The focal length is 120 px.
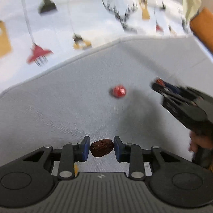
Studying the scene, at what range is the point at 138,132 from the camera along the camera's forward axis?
0.250 metres

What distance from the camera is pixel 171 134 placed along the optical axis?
263 mm

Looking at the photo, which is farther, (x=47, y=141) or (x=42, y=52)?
(x=42, y=52)

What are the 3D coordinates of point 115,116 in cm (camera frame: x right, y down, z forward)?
(2.0, 2.2, 25.7)

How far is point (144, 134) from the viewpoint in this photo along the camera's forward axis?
0.250 m

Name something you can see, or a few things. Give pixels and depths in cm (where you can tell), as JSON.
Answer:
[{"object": "small yellow fruit", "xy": [76, 168]}, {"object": "grey worktop", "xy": [57, 114], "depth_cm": 23.2}, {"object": "dark date", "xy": [101, 148], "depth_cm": 12.9}, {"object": "red fruit", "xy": [118, 91], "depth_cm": 27.5}]

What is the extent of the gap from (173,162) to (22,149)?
24.3cm

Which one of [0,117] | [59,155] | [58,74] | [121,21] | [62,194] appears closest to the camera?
[62,194]

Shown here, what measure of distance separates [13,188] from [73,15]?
423mm

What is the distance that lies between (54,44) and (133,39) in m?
0.277

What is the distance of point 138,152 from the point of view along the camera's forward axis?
0.088 metres

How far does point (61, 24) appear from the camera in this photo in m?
0.293

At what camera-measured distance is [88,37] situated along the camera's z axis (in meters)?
0.343

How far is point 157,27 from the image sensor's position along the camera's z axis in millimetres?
509

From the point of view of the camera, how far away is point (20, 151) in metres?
0.181

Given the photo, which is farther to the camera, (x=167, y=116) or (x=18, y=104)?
(x=167, y=116)

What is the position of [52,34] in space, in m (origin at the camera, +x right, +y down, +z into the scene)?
(-0.157, -0.215, 0.290)

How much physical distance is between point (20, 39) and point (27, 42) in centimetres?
2.6
